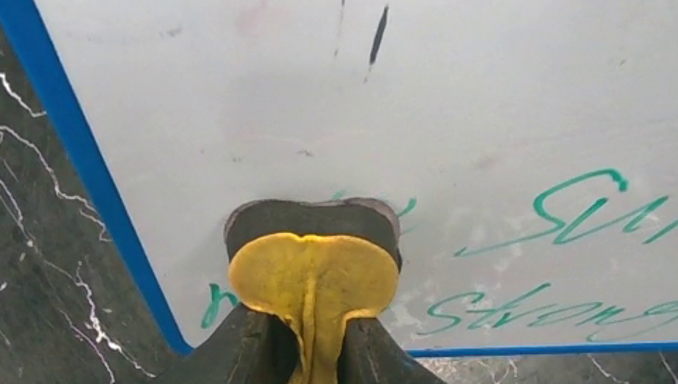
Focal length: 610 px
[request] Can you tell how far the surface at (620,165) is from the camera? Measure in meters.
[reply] 0.129 meters
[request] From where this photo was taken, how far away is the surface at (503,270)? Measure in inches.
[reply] 6.5 inches
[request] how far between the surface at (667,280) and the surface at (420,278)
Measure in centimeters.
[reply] 7.1 centimeters
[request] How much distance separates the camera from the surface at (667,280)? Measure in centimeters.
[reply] 17.4 centimeters
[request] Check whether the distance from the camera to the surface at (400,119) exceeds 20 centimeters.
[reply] nope
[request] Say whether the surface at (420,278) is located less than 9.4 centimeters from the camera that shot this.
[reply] nope
